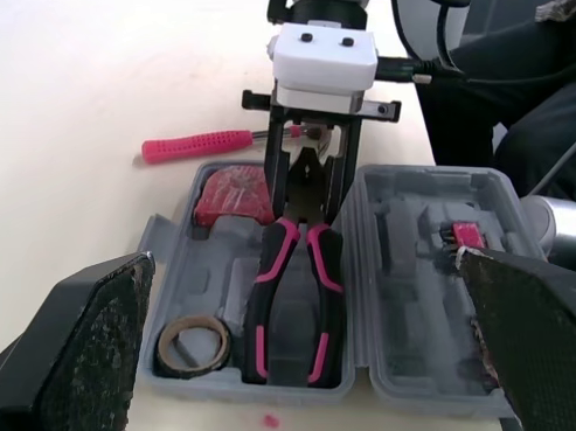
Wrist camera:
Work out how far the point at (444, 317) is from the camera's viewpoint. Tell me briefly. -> 26.7 cm or so.
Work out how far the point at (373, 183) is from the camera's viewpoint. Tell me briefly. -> 36.1 cm or so.
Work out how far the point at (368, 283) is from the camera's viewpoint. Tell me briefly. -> 28.6 cm or so.
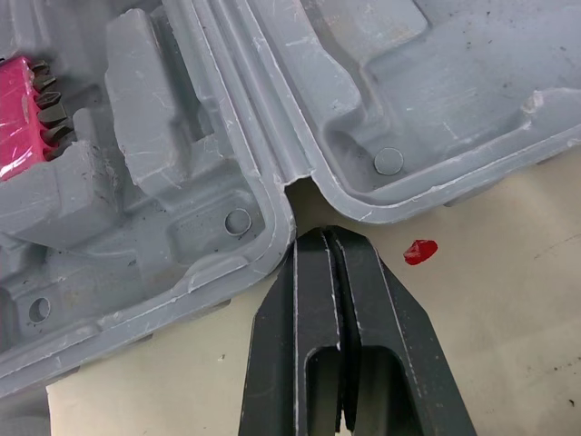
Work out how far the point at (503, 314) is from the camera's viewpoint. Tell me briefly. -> 9.8 cm or so.
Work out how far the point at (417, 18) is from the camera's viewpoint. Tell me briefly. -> 11.6 cm or so.
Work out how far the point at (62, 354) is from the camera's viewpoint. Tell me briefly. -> 9.9 cm or so.
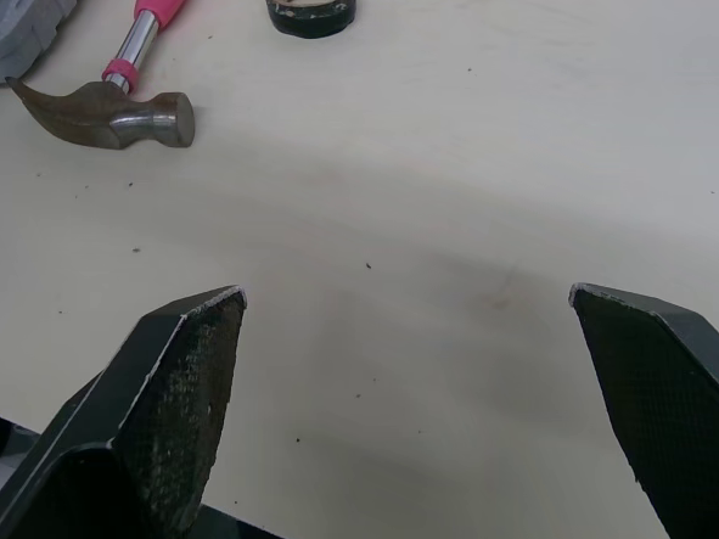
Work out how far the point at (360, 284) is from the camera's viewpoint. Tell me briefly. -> 15.0 cm or so.
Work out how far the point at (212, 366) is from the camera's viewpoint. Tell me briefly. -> 8.1 cm or so.
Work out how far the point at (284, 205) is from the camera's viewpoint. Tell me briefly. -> 16.7 cm or so.
